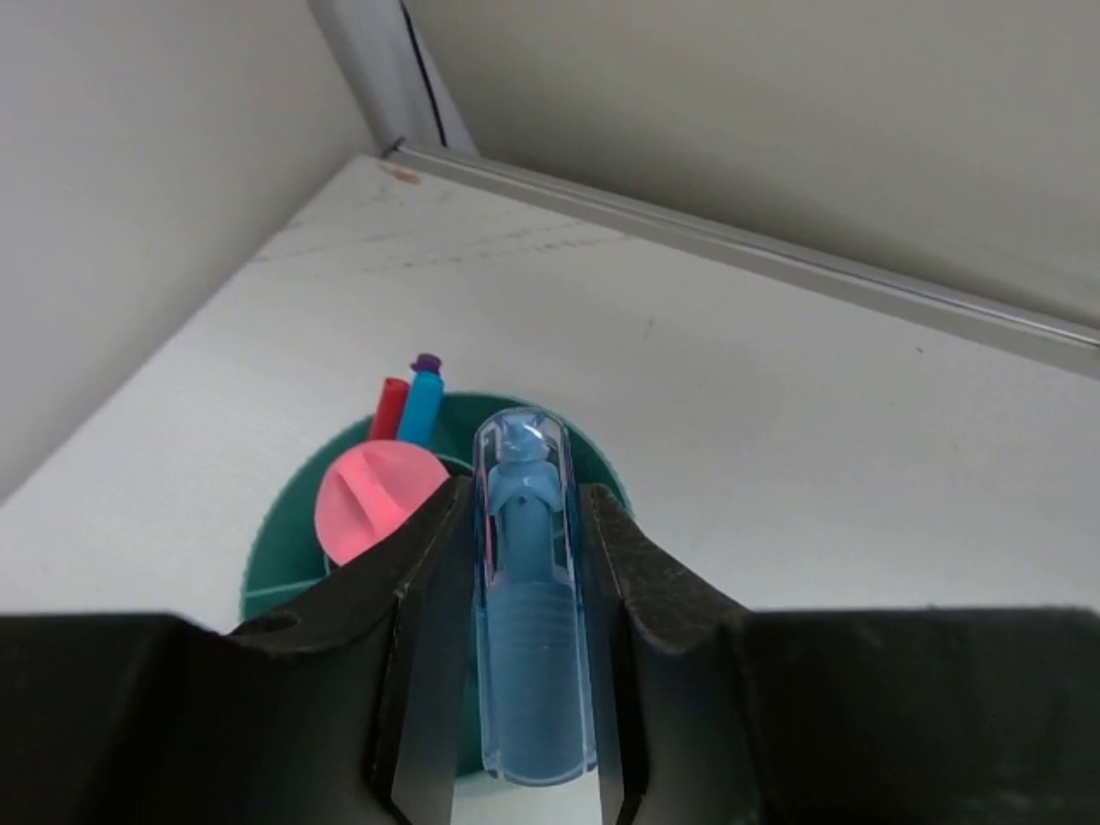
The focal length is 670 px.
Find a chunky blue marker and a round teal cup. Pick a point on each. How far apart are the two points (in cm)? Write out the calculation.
Chunky blue marker: pixel (530, 602), depth ≈ 13.3 cm
Round teal cup: pixel (275, 568), depth ≈ 25.8 cm
Difference in the image plane ≈ 10.5 cm
Depth difference = 25.8 - 13.3 = 12.5 cm
Straight-line distance = √(difference in the image plane² + depth difference²) = √(10.5² + 12.5²) = 16.3 cm
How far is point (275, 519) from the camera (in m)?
0.26
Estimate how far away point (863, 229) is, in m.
0.43
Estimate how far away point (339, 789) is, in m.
0.06
